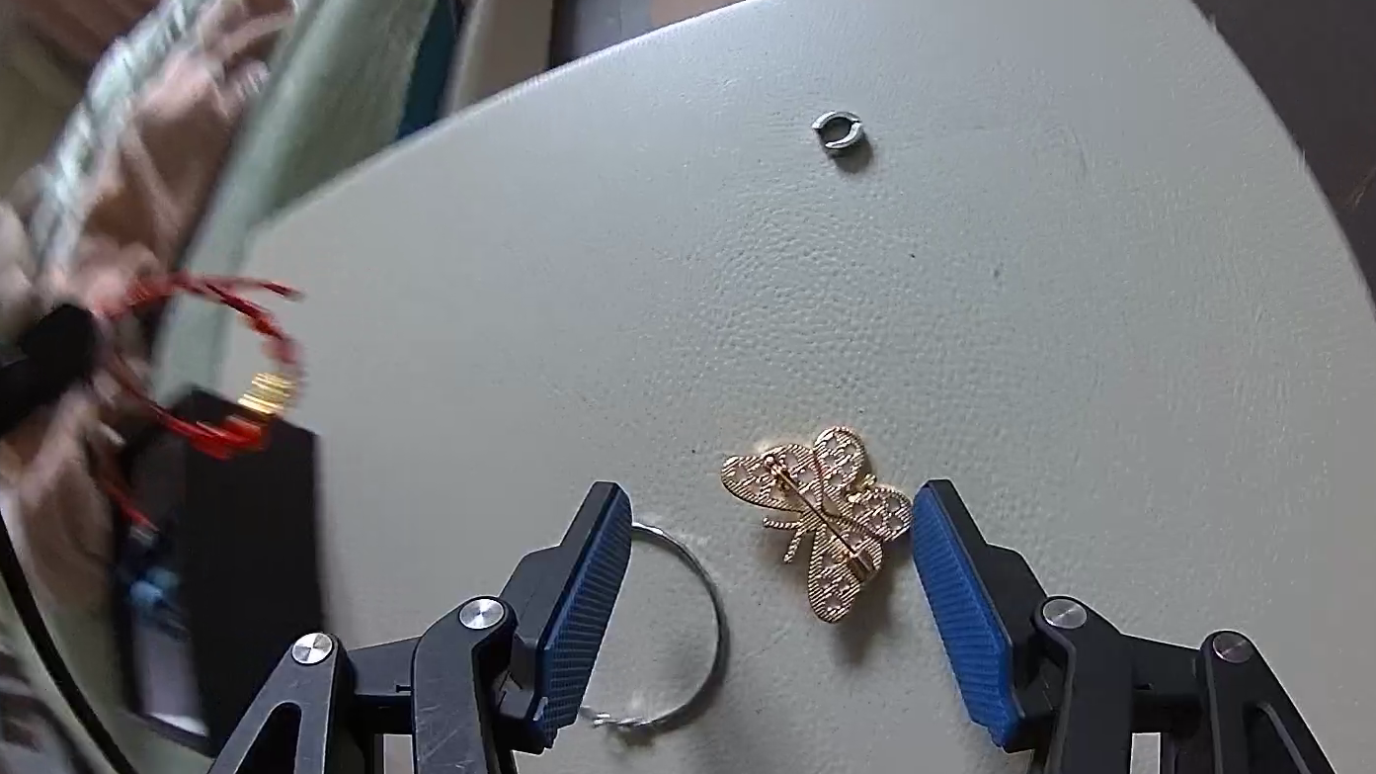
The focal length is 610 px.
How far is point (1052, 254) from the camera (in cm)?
13.4
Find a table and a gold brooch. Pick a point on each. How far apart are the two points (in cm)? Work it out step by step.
Table: at (1055, 255), depth ≈ 13.4 cm
Gold brooch: at (823, 517), depth ≈ 12.9 cm
Difference in the image plane ≈ 8.2 cm
Depth difference = 13.4 - 12.9 = 0.5 cm
Distance = √(difference in the image plane² + depth difference²) = √(8.2² + 0.5²) = 8.2 cm
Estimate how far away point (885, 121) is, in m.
0.16
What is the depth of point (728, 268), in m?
0.16
